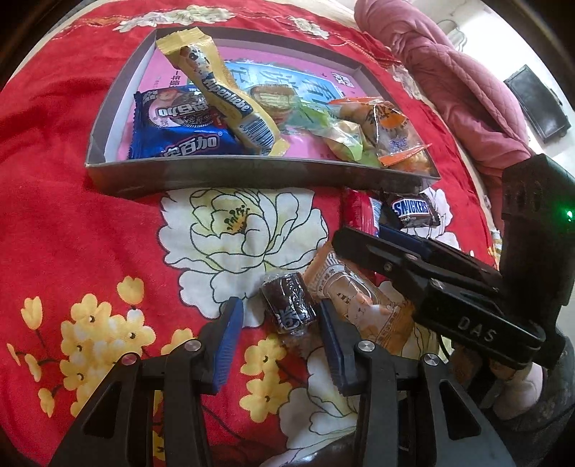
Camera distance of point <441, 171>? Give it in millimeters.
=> 284 millimeters
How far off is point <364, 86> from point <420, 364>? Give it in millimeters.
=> 344 millimeters
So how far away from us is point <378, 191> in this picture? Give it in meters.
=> 0.180 meters
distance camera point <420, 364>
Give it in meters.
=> 0.063 meters
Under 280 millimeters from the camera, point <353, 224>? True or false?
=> true
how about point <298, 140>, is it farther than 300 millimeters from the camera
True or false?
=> false
